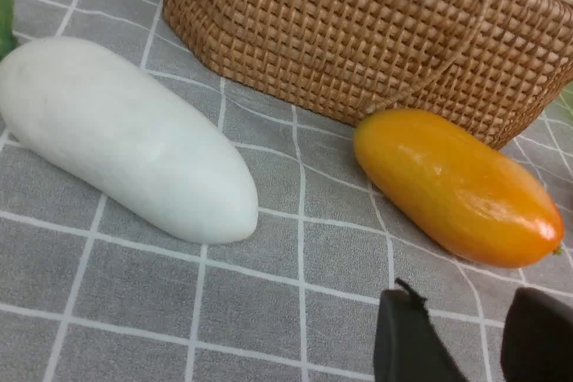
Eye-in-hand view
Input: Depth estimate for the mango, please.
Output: 10.3 inches
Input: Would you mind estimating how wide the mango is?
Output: 2.2 inches
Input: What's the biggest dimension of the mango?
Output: 4.7 inches
